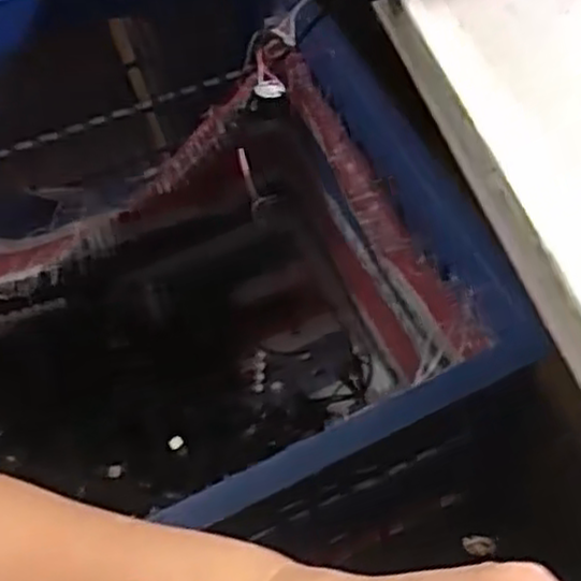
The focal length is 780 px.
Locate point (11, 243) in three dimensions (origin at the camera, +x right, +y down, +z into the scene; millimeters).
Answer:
(-336, -60, 1004)

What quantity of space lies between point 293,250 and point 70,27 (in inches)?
17.41

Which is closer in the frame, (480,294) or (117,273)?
(480,294)

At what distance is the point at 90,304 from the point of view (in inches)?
46.20

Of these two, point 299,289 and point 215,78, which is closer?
point 215,78

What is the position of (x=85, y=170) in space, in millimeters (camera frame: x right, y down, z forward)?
(-262, -158, 1044)

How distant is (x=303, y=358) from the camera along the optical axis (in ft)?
3.618

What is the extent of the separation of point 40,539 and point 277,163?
875 mm

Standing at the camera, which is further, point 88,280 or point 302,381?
point 88,280

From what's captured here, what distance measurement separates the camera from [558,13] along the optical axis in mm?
364

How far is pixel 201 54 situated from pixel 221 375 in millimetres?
434

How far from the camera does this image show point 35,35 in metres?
0.892

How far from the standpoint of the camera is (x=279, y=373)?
1101 millimetres

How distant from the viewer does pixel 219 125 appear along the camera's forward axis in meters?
0.878

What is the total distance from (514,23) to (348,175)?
39.0 cm

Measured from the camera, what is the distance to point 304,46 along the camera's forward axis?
2.439ft

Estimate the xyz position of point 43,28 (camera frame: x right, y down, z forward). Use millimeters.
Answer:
(-271, -292, 890)

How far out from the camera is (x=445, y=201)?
2.073 feet

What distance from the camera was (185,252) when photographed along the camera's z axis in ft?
3.977

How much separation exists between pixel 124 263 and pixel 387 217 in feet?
1.940

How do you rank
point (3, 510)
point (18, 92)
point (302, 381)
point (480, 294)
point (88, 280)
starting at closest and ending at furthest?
1. point (3, 510)
2. point (480, 294)
3. point (18, 92)
4. point (302, 381)
5. point (88, 280)

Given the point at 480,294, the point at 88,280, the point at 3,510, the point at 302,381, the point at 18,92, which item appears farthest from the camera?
the point at 88,280

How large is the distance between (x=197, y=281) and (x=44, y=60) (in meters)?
0.409
